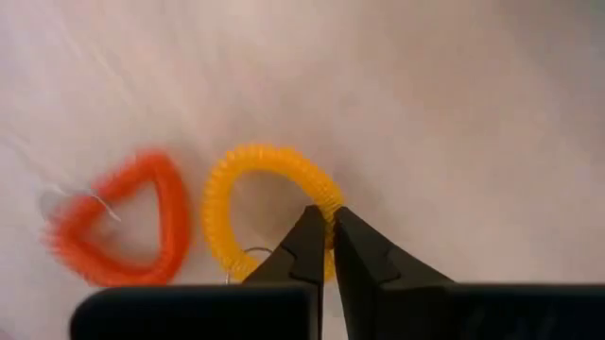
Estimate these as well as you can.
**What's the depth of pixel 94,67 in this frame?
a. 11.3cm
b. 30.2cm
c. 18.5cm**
a.

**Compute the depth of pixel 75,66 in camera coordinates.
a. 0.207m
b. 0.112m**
b.

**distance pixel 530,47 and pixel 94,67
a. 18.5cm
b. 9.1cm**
a.

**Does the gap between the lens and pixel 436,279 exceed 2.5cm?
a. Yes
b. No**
a.

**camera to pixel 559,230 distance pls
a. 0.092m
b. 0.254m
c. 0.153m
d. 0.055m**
c.

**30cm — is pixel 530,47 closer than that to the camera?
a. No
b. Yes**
b.

